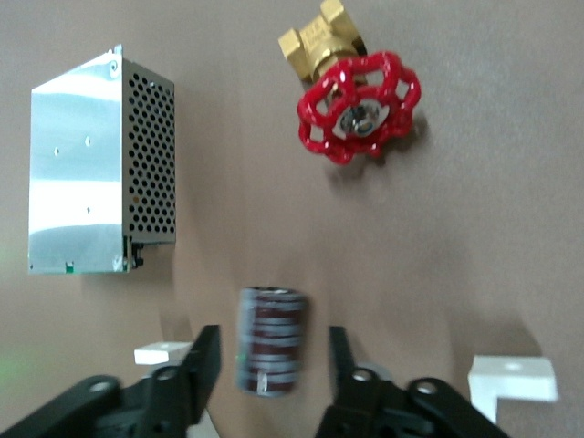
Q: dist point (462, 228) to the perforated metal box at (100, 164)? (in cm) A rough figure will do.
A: 19
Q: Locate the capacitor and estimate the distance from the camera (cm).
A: (271, 339), 16 cm
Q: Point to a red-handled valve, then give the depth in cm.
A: (357, 103), 13 cm
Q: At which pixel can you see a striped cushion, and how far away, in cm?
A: no striped cushion visible
